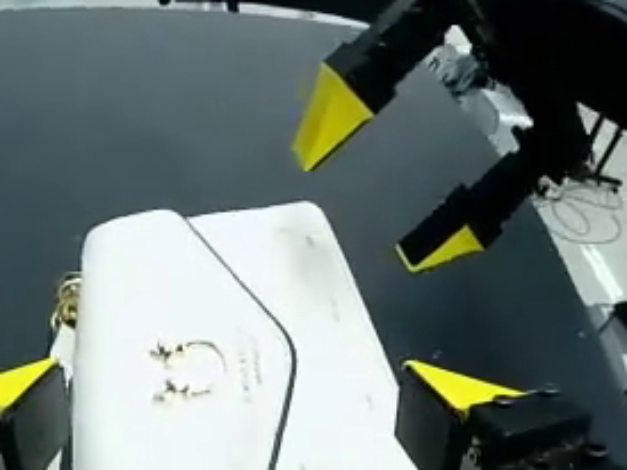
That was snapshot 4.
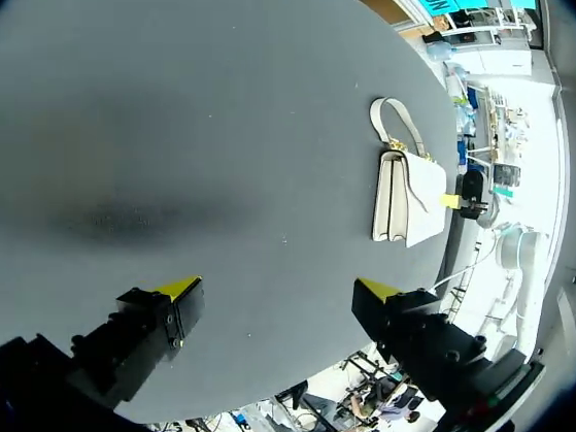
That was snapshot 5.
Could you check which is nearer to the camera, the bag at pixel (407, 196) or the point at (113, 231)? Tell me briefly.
I'd say the point at (113, 231).

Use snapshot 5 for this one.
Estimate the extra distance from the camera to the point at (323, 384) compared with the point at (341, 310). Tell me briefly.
Around 174.5 centimetres, I think.

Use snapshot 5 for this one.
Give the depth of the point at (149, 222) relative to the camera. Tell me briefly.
About 14.9 centimetres from the camera.

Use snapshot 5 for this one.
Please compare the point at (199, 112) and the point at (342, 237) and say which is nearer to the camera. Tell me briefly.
Looks like the point at (199, 112).

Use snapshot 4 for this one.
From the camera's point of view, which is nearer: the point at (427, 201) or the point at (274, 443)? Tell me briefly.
the point at (274, 443)

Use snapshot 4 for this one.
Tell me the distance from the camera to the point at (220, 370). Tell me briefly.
It's about 18.1 centimetres away.

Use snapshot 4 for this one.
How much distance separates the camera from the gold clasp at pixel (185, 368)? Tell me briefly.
Maybe 18.0 centimetres.

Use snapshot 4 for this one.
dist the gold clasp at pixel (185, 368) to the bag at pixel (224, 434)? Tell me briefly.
It's about 3.3 centimetres.

